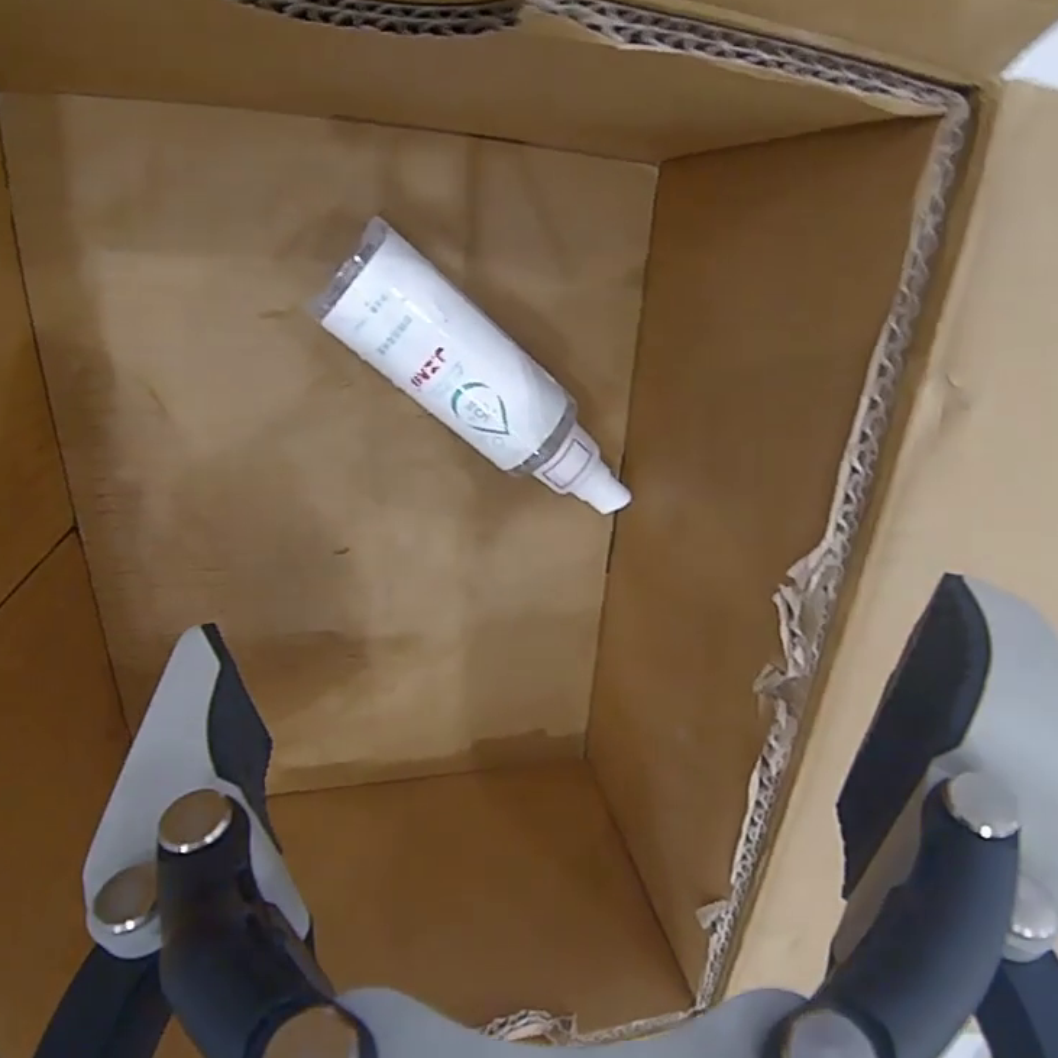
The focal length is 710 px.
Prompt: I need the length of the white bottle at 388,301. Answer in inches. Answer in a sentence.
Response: My estimate is 5.4 in.

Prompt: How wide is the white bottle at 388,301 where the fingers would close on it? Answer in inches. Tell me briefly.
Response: Approximately 1.5 in.

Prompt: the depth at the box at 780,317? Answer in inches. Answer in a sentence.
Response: I'd estimate 7.5 in.

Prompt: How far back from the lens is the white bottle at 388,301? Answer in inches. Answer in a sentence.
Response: It's about 8.8 in away.

